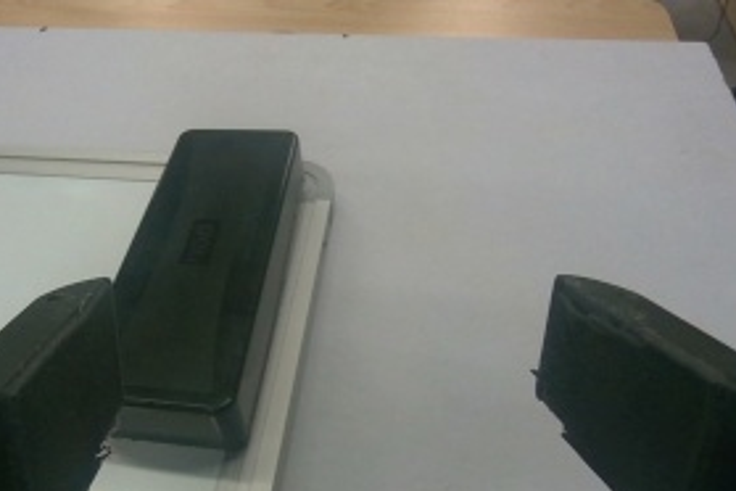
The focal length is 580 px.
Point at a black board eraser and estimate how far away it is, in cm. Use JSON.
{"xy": [201, 270], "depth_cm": 18.6}
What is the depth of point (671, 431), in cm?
7.4
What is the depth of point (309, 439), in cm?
18.8
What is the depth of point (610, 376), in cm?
8.3
